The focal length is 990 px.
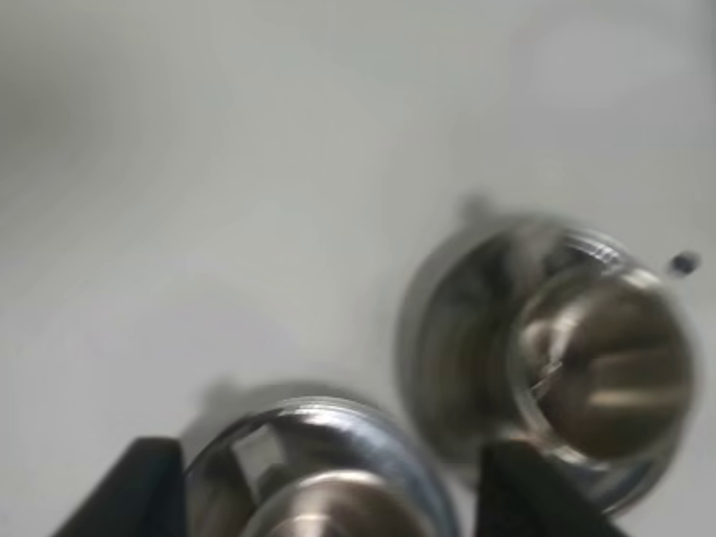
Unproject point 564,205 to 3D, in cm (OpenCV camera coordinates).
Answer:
(7.2, -2.2, 35.1)

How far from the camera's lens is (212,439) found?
29.6 cm

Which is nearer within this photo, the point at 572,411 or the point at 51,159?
the point at 51,159

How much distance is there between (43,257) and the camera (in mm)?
293

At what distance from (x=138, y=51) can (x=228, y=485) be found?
139 mm

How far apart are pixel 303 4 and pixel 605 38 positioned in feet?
0.38

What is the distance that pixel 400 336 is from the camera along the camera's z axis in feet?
1.06

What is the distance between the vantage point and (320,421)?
11.73 inches

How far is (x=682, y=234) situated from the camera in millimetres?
364

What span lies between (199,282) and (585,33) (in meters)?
0.17

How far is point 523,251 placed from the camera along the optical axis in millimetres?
333

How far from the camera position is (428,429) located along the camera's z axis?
0.32 metres

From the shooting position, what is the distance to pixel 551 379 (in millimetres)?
326

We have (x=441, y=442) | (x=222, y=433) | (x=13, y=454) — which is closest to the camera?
(x=13, y=454)

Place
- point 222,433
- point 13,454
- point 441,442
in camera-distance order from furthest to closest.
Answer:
point 441,442, point 222,433, point 13,454

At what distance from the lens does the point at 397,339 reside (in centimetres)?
32.2

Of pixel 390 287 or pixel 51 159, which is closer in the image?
pixel 51 159

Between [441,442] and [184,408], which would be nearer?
[184,408]

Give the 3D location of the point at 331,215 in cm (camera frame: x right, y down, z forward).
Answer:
(-0.9, -1.7, 32.4)

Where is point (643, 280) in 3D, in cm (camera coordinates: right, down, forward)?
(8.8, 0.4, 31.5)

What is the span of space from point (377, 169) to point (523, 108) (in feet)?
0.20

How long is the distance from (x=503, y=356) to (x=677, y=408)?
0.05 m

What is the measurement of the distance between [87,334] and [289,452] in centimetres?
6.9
